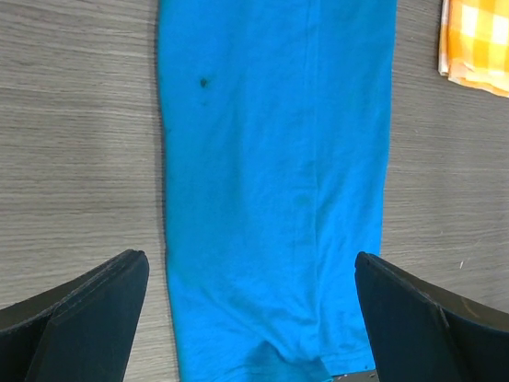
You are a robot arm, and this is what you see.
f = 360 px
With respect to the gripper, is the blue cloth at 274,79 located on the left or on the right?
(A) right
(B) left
A
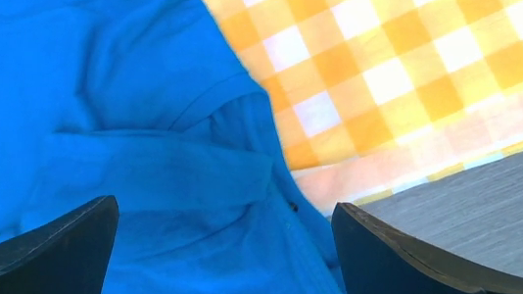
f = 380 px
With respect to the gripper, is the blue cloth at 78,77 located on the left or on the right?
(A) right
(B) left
B
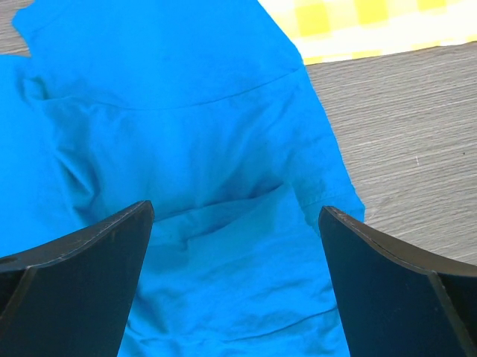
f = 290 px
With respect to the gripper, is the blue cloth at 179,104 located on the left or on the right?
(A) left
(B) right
A
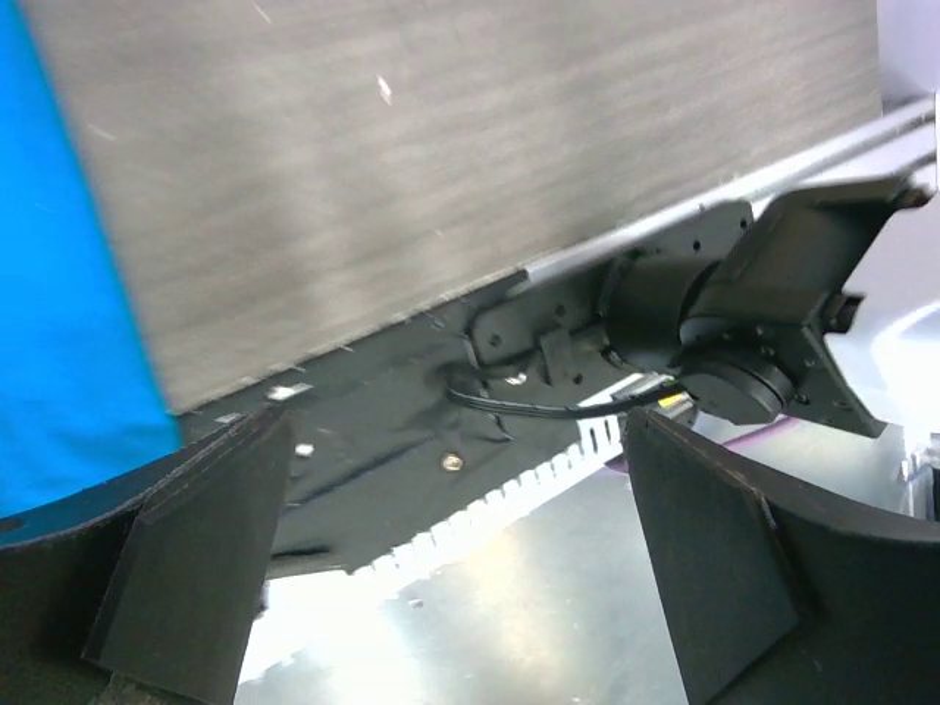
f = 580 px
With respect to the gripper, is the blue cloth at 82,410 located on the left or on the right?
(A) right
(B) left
B
